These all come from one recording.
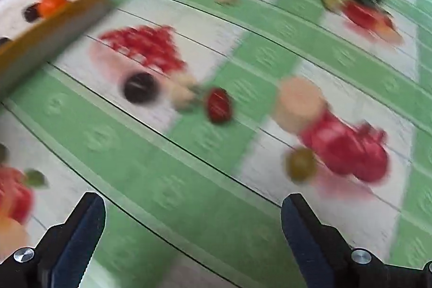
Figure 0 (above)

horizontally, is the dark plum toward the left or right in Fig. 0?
Left.
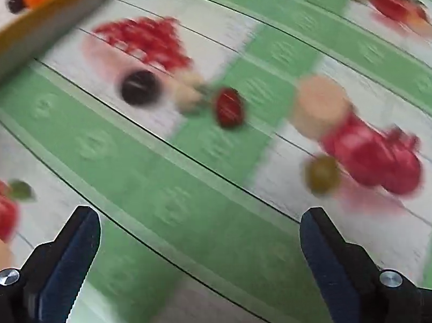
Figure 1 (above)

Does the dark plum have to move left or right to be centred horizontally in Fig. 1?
Right.
